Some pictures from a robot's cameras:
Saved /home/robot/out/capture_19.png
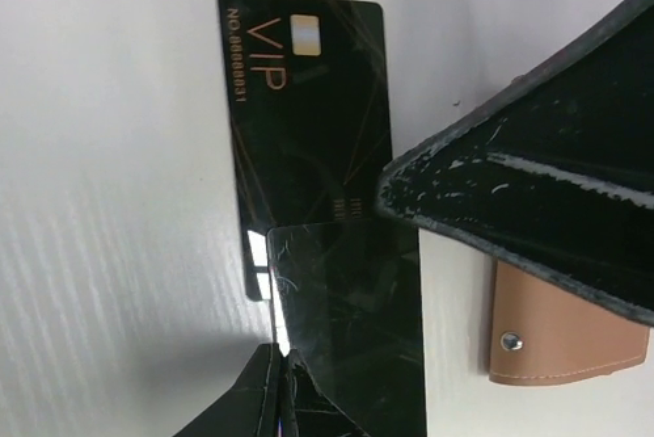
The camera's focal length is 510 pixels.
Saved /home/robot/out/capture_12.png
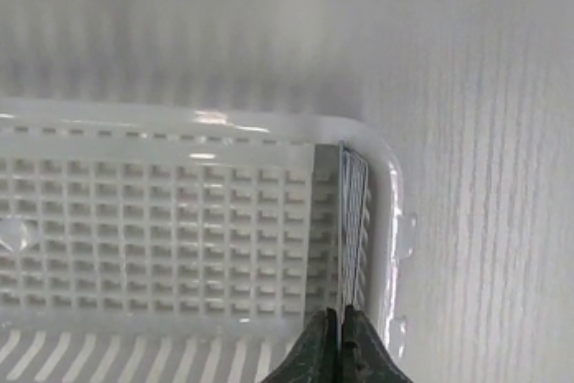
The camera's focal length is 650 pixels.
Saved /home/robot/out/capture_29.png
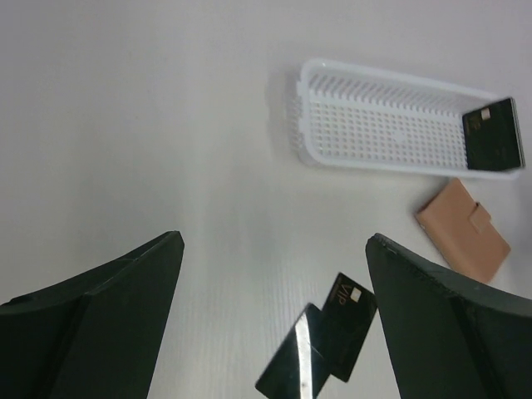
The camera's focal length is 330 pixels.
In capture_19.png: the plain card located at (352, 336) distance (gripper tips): 2.8 centimetres
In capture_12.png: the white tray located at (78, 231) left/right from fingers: Left: 9.9 centimetres
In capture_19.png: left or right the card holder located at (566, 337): Right
